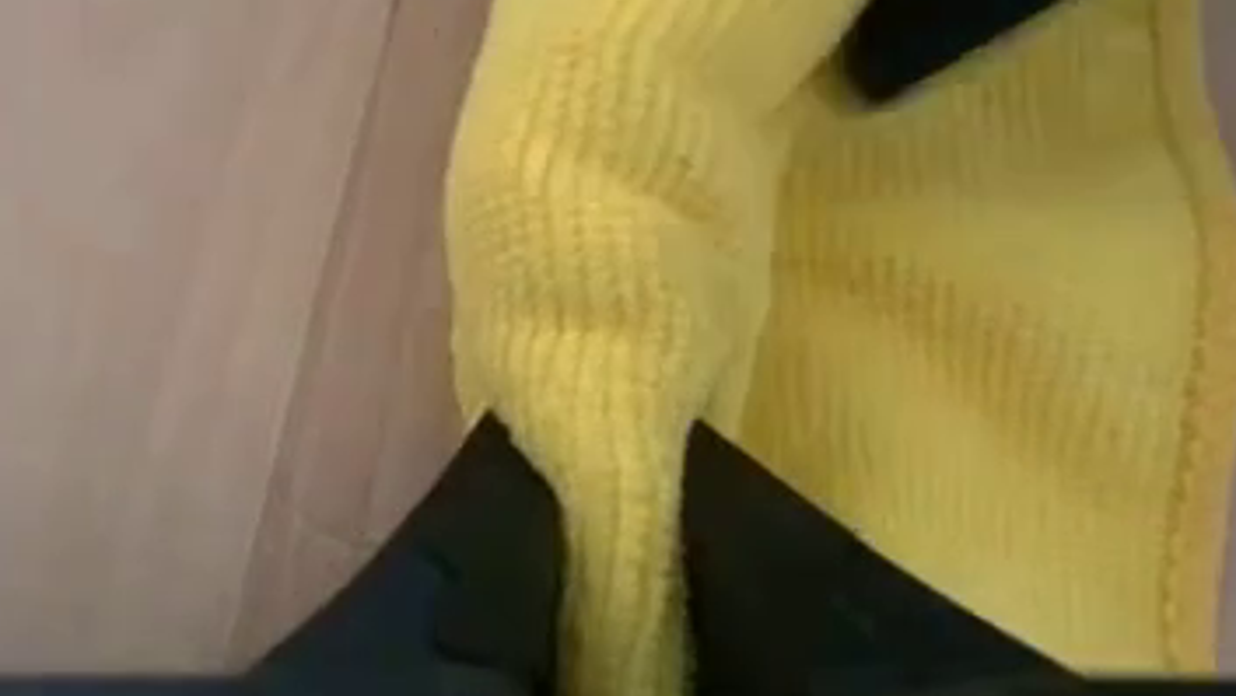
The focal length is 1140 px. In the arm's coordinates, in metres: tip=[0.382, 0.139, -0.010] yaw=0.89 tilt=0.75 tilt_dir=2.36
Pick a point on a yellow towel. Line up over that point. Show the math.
Yellow towel: pixel (603, 354)
Going straight down, the gripper lands at: (603, 454)
Gap right in the picture ~ -0.004 m
Gap up in the picture ~ 0.002 m
Picture right, in the arm's axes = (cos(yaw), sin(yaw)) = (cos(0.89), sin(0.89)) = (0.629, 0.777)
Picture up, in the arm's axes = (-sin(yaw), cos(yaw)) = (-0.777, 0.629)
Move = gap right * picture right + gap up * picture up = -0.004 * (0.629, 0.777) + 0.002 * (-0.777, 0.629) = (-0.004, -0.002) m
Goal = tip + move = (0.382, 0.139) + (-0.004, -0.002) = (0.378, 0.137) m
Length of the move = sqrt((-0.004)**2 + (-0.002)**2) = 0.004 m
Lined up before the move (within 0.02 m)? 0.004 < 0.02, so yes
